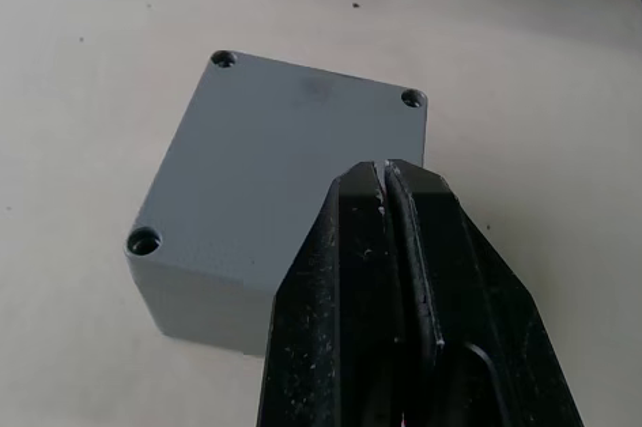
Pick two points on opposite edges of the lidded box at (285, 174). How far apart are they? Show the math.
Physical size ~ 9.3 cm
Edge pixels: (208, 344), (333, 72)
Size in the image = sqrt((333 - 208)**2 + (344 - 72)**2) = 299 px
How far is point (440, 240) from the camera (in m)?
0.068
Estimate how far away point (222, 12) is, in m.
0.269
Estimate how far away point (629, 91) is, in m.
0.267
